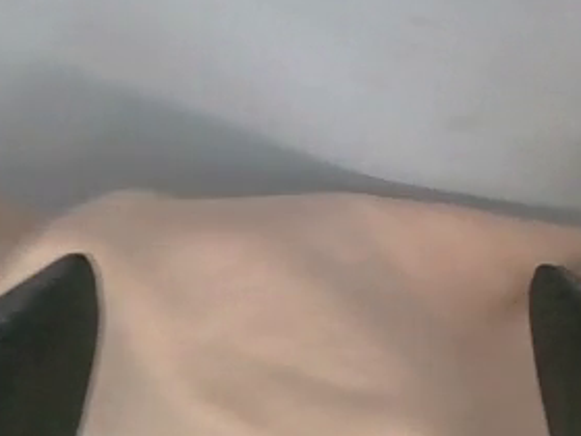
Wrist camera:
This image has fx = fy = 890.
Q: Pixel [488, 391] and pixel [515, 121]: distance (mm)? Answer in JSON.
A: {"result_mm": 96}
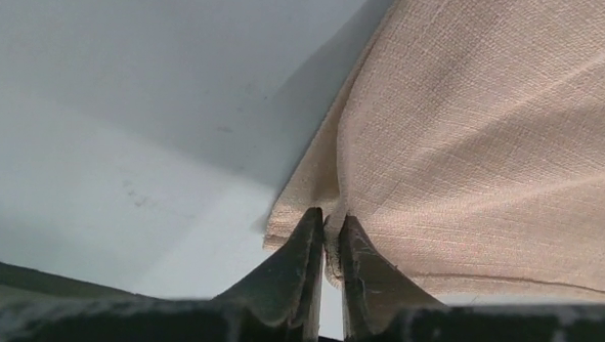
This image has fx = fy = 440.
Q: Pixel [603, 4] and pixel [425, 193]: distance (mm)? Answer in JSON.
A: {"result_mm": 80}
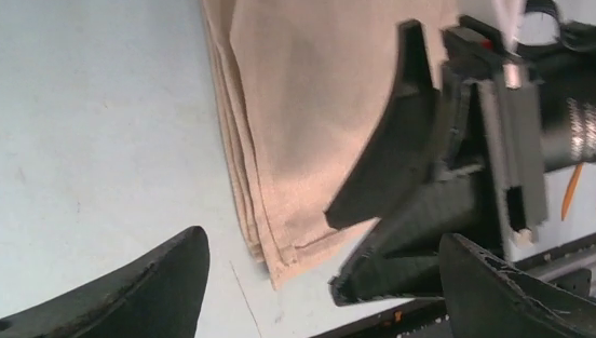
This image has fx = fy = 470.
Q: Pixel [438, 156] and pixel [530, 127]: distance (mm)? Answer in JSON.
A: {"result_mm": 38}
